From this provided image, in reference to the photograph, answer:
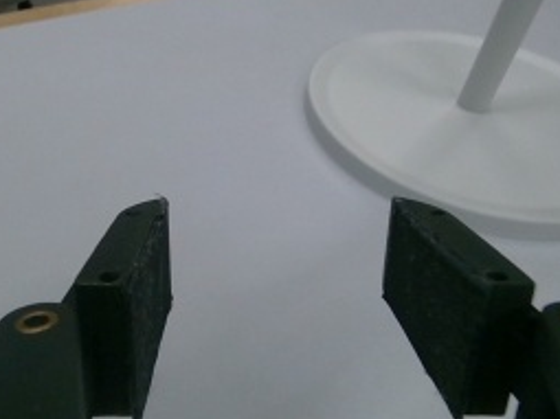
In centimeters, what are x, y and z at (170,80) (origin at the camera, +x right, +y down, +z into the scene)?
(-7.6, -8.9, 32.0)

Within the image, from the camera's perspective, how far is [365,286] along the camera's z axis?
0.217m

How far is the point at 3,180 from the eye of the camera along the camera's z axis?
233 millimetres

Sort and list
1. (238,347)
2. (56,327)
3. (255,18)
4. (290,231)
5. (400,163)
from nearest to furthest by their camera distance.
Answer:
(56,327)
(238,347)
(290,231)
(400,163)
(255,18)

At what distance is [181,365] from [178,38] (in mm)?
271

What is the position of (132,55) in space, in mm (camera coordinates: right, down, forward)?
(-107, -112, 336)

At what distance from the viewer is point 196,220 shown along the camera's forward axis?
23.1 centimetres

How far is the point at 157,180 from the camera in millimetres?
247

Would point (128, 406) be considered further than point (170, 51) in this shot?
No

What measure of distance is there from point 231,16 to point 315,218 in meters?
0.237

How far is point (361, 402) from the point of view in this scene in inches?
7.00

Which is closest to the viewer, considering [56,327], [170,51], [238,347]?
[56,327]

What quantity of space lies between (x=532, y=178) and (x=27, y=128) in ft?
0.938

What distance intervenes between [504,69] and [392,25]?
14.5cm

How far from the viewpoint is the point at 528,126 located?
1.019ft

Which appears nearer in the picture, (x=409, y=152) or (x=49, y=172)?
(x=49, y=172)

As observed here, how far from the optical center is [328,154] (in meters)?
0.281

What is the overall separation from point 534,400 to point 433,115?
259 mm

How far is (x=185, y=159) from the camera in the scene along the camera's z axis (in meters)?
0.263

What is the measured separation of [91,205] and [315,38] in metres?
0.240

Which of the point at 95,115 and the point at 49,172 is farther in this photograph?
the point at 95,115

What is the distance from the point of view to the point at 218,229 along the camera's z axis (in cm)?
22.9

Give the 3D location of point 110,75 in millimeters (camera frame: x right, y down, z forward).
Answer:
(-116, -92, 315)
